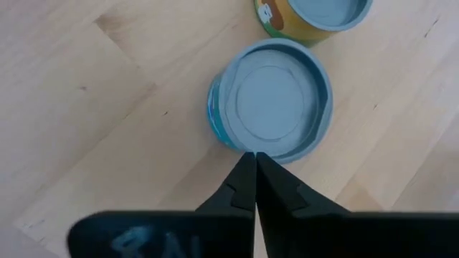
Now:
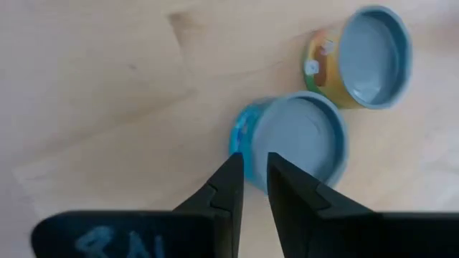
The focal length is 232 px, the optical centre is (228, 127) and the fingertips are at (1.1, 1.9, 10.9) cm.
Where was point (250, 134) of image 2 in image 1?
[217, 108]
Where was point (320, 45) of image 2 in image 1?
out of view
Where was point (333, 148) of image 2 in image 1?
[315, 88]
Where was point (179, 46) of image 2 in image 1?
[119, 47]
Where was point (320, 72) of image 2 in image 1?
[273, 14]
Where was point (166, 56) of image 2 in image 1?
[111, 62]
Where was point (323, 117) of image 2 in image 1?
[294, 61]
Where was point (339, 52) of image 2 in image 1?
out of view
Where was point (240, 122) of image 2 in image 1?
[209, 98]
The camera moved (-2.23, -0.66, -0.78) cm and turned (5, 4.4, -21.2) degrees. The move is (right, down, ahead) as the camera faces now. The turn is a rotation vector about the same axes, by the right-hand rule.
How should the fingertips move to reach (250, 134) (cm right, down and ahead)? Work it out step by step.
In image 1: (217, 108)
Lens distortion: small
Without the rotation = (217, 108) rotated by (-5, -4.4, 21.2) degrees = (203, 122)
Shift in x = 203 - 250 = -47 px
Pixels from centre = 203 - 228 = -25 px
Depth = (focal length * move right - pixels from centre * move ahead) / shift = (232 * (-2.23) - (-25) * (-0.78)) / (-47) = (-517.36 - 19.5) / (-47) = -536.86 / (-47) = 11.4 cm
Right of the camera = (x - centre x) * depth / focal length = (250 - 228) * 11.4 / 232 = 1.1 cm
Down from the camera = (y - centre y) * depth / focal length = (134 - 127) * 11.4 / 232 = 0.3 cm
From the fingertips = (right, down, depth) - fingertips = (1.1, 0.3, 11.4) - (1.1, 1.9, 10.9) = (0.0, -1.6, 0.5) cm
Between the fingers? maybe
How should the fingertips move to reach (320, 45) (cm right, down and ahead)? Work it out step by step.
In image 1: out of view, so can't triangulate
Estimated depth ~ 14.6 cm
Right of the camera = (x - centre x) * depth / focal length = (320 - 228) * 14.6 / 232 = 5.8 cm
Down from the camera = (y - centre y) * depth / focal length = (45 - 127) * 14.6 / 232 = -5.2 cm
From the fingertips = (right, down, depth) - fingertips = (5.8, -5.2, 14.6) - (1.1, 1.9, 10.9) = (4.7, -7.1, 3.7) cm
Between the fingers? no
